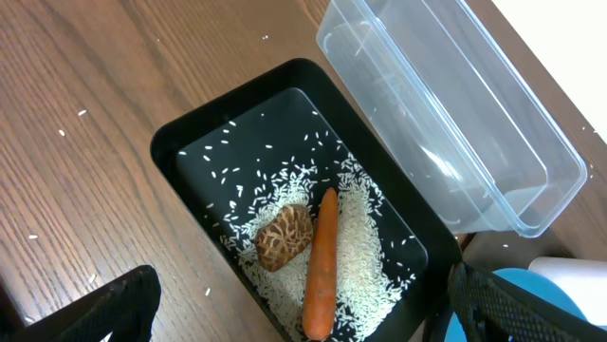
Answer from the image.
Looking at this photo, is the point at (241, 195) or the point at (532, 24) farther from where the picture was taken? Use a full sentence.
Of the point at (241, 195) and the point at (532, 24), the one with the larger depth is the point at (532, 24).
Depth check: is the point at (137, 67) in front of the point at (420, 50) from the camera's point of view? Reply YES or NO.
YES
Depth estimate for the point at (179, 141), please. Report lengths in centimeters. Use a full sentence.
The camera sees the point at (179, 141) at a depth of 28.3 cm.
Let me know whether the point at (302, 44) is farther from the camera than 30 cm. Reply YES or NO.
YES
The point at (241, 195) and the point at (179, 141): distance in centimeters? Use a full sentence.
The real-world distance between the point at (241, 195) and the point at (179, 141) is approximately 7.5 cm.
